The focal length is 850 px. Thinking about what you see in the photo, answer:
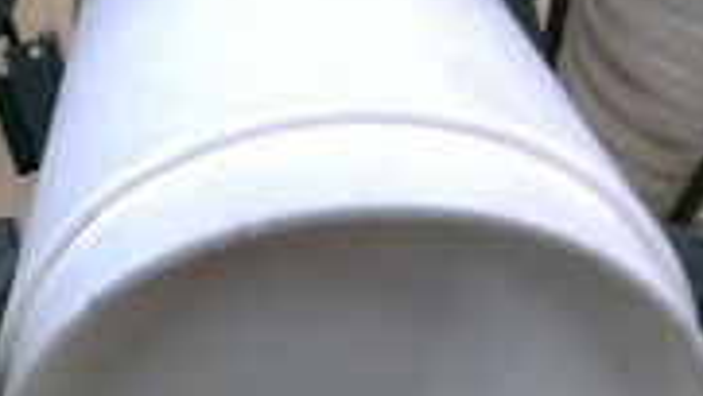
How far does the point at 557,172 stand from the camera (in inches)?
2.83

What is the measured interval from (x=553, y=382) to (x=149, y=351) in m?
0.036

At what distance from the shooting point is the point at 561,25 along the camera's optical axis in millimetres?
267

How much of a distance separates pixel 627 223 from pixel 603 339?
1.0 centimetres

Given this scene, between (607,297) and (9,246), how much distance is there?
0.190 ft

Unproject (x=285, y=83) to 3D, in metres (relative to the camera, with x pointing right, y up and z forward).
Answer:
(-0.006, 0.010, 0.071)

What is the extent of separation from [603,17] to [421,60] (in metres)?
0.170

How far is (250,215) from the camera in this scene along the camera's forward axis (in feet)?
0.200

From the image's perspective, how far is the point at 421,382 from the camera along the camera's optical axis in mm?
76

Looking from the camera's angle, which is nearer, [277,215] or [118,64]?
[277,215]

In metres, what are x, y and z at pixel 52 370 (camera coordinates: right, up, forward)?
(-0.025, -0.014, 0.066)

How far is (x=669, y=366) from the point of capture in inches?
2.96

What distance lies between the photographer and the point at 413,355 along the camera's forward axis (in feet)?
0.244

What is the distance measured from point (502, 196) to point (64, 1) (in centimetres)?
32.9

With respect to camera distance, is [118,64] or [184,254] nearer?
[184,254]

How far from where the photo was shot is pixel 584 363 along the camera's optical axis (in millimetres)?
76

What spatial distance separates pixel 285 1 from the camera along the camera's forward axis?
0.083 meters

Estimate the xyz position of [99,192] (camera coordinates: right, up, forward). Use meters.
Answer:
(-0.021, 0.000, 0.067)

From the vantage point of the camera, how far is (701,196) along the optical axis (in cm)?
24.1

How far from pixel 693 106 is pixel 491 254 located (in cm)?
17.6
